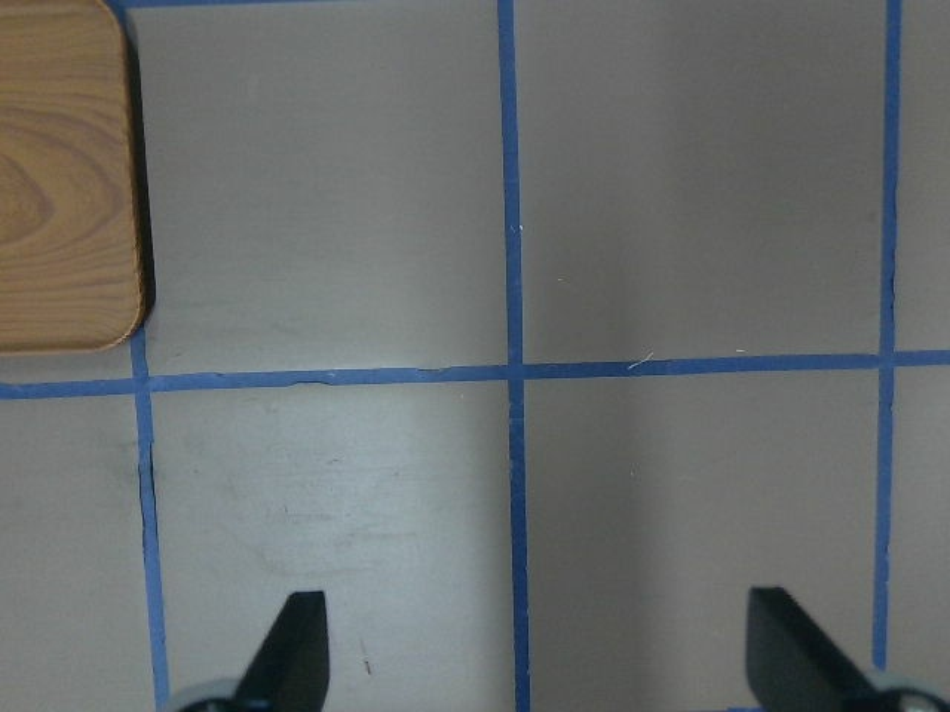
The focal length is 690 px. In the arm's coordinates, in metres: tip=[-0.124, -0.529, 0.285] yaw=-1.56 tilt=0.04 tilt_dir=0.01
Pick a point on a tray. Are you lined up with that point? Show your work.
Tray: at (60, 178)
Spot straight below the gripper: (498, 418)
Offset right in the image ≈ -0.274 m
Offset up in the image ≈ 0.155 m
Image right, in the arm's axes = (cos(yaw), sin(yaw)) = (cos(-1.56), sin(-1.56)) = (0.011, -1.000)
Image up, in the arm's axes = (-sin(yaw), cos(yaw)) = (1.000, 0.011)
Move = offset right × image right + offset up × image up = -0.274 × (0.011, -1.000) + 0.155 × (1.000, 0.011) = (0.152, 0.276) m
New position = tip + move = (-0.124, -0.529) + (0.152, 0.276) = (0.028, -0.253) m
Distance to move = √(0.152² + 0.276²) = 0.315 m
Lined up (within 0.02 m)? 0.315 ≥ 0.02, so no
